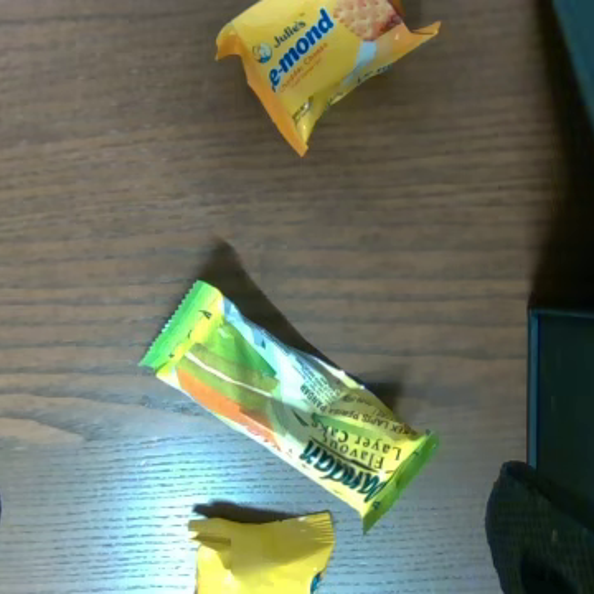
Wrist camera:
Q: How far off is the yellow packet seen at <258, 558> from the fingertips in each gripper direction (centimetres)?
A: right 0.9, down 12.7 and forward 8.4
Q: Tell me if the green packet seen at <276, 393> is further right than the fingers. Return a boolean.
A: True
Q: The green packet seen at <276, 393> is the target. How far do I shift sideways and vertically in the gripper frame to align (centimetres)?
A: right 1.6 and down 6.2
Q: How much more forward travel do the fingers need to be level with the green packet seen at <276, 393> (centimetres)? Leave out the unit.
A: 11.2
